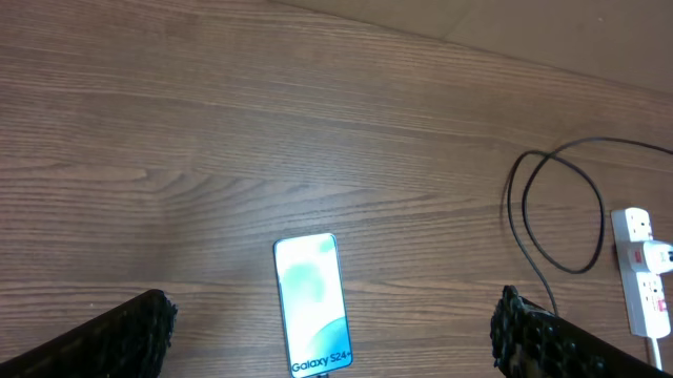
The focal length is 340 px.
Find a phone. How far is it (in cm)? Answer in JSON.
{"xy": [307, 253], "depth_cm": 41.3}
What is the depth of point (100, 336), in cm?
6.9
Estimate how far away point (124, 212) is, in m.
0.370
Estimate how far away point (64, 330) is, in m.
0.335
